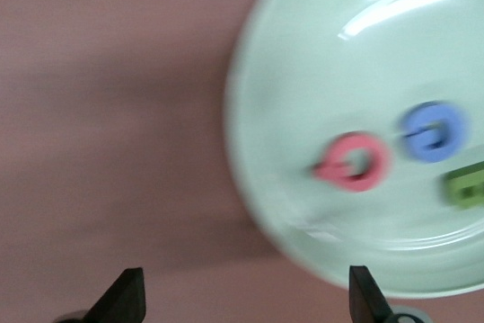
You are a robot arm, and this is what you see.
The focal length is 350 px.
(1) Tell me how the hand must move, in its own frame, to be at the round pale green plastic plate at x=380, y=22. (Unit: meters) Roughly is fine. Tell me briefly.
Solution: Shift 0.06 m right, 0.12 m up and 0.01 m forward.
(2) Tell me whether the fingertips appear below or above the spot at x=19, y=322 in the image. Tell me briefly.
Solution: The fingertips appear above the spot at x=19, y=322 in the image.
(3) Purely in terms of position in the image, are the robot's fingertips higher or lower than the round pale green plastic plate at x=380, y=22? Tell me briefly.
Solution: In the image, the robot's fingertips appear lower than the round pale green plastic plate at x=380, y=22.
